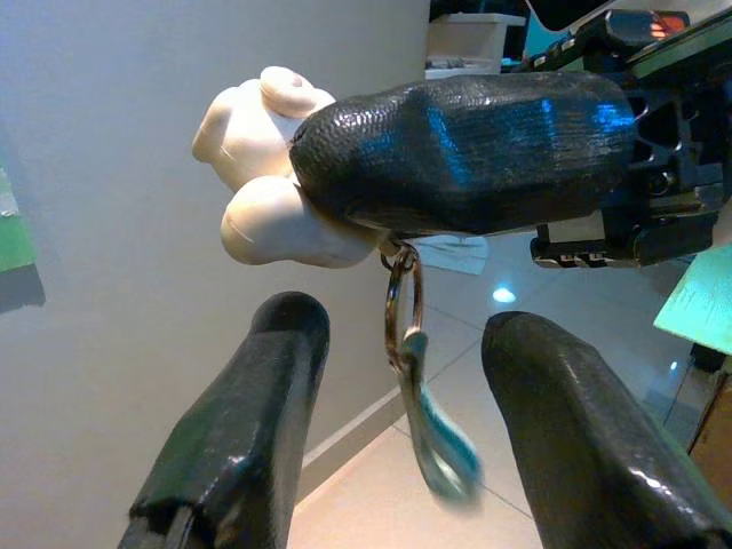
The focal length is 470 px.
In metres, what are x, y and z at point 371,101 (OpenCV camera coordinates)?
(0.000, -0.030, 0.080)

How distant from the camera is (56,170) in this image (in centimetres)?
45.2

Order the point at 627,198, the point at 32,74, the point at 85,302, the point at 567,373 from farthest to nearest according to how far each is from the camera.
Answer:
the point at 85,302 → the point at 32,74 → the point at 627,198 → the point at 567,373

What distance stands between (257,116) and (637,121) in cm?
7.8

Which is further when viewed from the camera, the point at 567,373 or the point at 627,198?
the point at 627,198

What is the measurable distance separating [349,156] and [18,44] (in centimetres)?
47.8

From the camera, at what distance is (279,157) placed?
0.092 m

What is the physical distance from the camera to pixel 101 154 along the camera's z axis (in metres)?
0.477

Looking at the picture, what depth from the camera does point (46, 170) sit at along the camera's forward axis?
0.446 meters

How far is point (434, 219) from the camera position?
0.082 m

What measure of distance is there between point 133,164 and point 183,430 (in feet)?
1.697

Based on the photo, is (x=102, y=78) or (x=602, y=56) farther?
(x=102, y=78)

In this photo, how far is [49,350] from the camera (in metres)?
0.505

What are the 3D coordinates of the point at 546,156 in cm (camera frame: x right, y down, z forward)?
(3.1, -2.1, 8.2)

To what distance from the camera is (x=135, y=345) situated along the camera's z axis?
1.904ft

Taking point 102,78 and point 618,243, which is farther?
point 102,78

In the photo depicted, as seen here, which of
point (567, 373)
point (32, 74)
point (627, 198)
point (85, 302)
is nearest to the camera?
point (567, 373)

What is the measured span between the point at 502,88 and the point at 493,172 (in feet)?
0.053

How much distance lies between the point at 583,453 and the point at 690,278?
2.680 feet

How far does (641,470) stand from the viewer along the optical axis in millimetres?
58

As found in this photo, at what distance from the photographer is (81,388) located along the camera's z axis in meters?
0.548

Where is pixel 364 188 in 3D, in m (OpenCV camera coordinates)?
(-0.001, -0.015, 0.078)

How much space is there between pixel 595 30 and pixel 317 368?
0.098m
